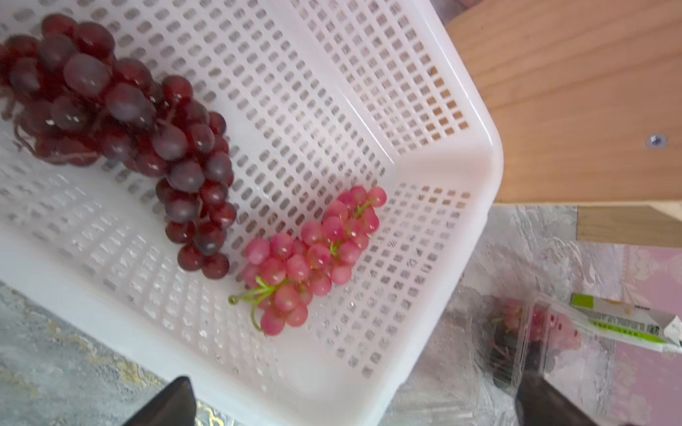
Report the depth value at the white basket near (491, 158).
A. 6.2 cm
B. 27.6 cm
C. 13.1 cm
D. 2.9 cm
B

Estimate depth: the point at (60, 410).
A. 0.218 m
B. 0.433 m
A

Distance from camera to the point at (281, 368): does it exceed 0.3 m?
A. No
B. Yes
A

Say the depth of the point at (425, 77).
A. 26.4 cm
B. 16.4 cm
A

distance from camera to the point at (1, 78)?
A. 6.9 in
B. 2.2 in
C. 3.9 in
A

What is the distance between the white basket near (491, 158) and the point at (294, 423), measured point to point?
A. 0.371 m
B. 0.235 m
B

